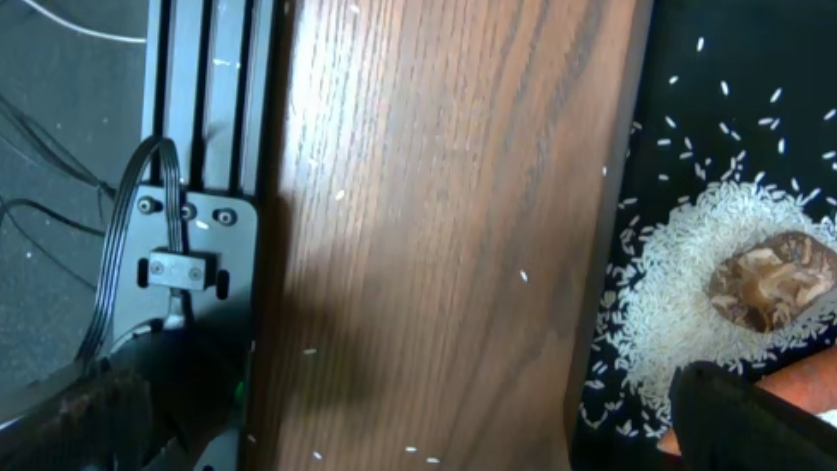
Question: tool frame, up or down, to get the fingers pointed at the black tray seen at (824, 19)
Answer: Up.

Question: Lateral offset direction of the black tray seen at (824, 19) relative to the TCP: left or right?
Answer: Right.

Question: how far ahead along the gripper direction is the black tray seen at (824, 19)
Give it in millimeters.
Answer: About 213mm.

